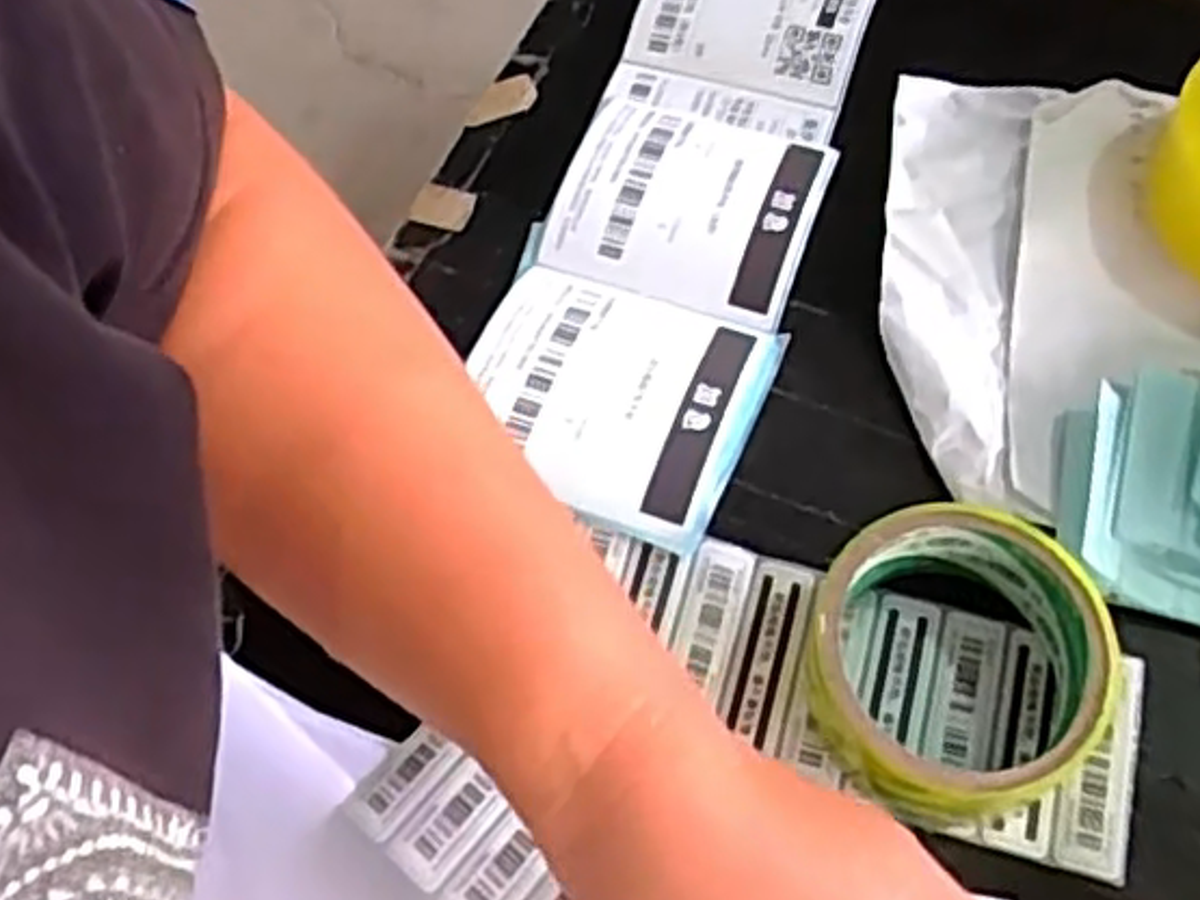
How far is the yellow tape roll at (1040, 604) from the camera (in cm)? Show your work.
Opposite edges: (963, 505), (963, 827)
Actual size ≈ 10.2 cm
Size in the image = 827 - 505 = 322 px
Focal length ≈ 1270 px
Distance from the camera = focal length · actual size / size in the image = 1270 · 10.2 / 322 = 40.2 cm
